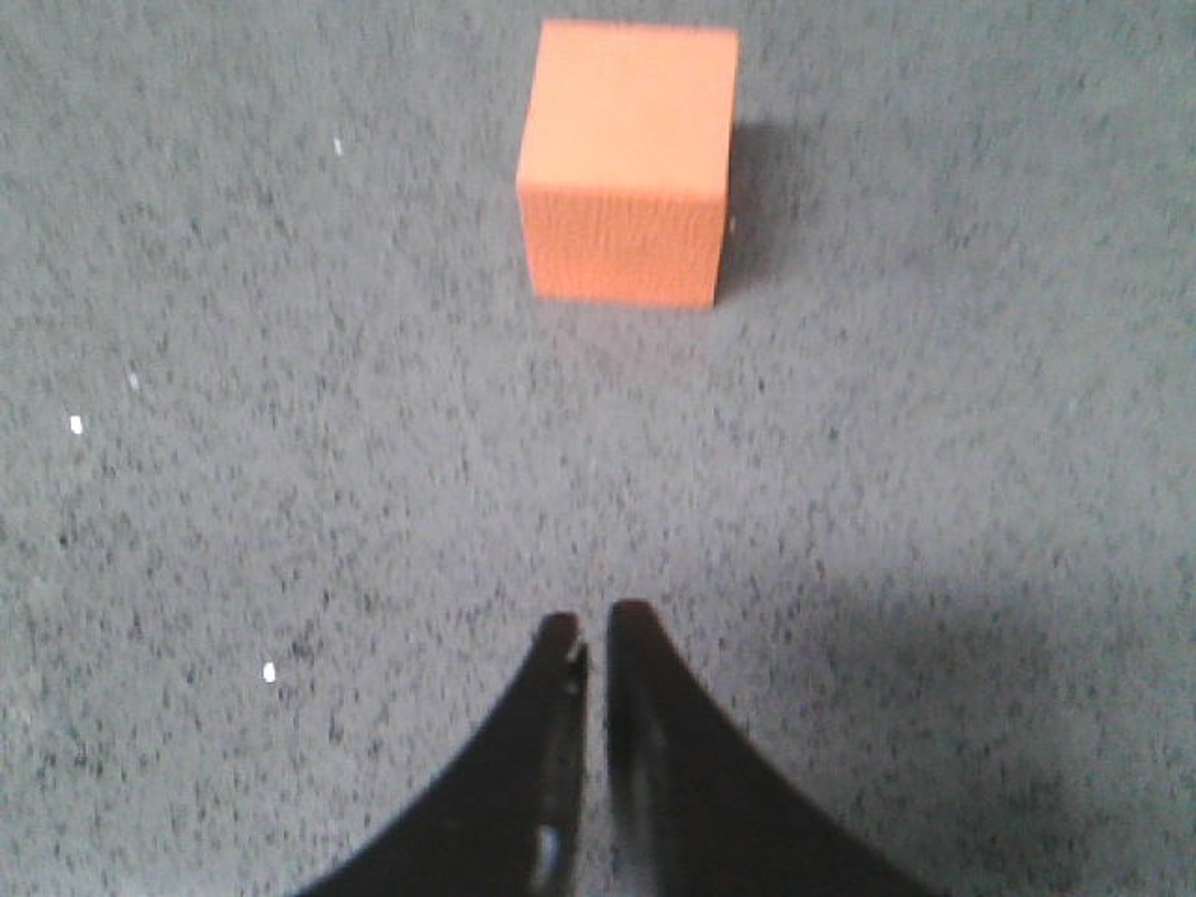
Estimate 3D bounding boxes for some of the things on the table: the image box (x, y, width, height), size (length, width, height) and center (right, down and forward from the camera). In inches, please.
orange cube: [516, 21, 222, 287], [2.5, 2.3, 2.3], [0.4, -3.4, 11.4] in

